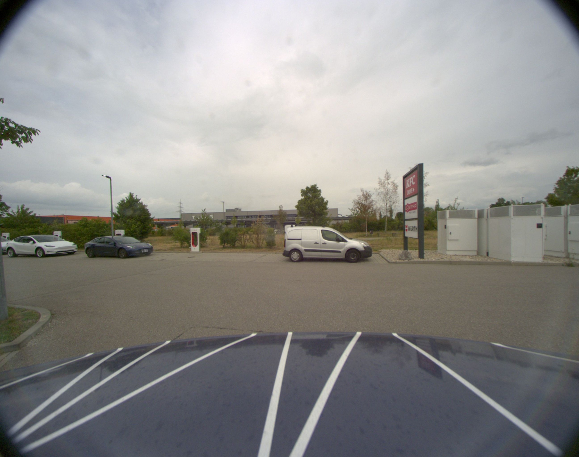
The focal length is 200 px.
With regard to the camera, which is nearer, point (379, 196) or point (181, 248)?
point (181, 248)

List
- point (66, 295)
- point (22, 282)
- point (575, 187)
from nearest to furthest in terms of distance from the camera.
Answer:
point (66, 295), point (22, 282), point (575, 187)

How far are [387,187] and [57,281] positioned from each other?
31737 mm

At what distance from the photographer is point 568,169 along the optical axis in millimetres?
16619

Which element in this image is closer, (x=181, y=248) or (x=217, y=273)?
(x=217, y=273)

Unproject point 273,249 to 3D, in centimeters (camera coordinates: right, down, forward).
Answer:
(-133, 140, 1553)

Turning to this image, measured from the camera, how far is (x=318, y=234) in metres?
9.81

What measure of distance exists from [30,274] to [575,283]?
1957 cm

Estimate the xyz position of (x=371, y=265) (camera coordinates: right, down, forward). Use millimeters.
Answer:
(3748, 1630, 9453)

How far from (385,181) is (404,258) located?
2304 cm

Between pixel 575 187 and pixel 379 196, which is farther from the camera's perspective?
pixel 379 196

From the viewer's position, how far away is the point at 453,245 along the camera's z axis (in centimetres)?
996

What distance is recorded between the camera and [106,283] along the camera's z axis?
6.95m

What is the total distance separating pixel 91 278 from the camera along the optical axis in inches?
310

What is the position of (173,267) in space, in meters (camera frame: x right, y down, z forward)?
(-5.79, 1.80, 10.05)

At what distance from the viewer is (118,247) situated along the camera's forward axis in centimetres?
1308

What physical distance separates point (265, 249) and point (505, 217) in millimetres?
13111

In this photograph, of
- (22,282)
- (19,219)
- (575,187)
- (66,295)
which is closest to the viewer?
(66,295)

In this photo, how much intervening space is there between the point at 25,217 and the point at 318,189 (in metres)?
41.2

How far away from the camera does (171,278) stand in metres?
7.47

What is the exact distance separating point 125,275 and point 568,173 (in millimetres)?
30990

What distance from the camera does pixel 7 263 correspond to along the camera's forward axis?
41.3 ft

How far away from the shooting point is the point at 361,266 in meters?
9.33
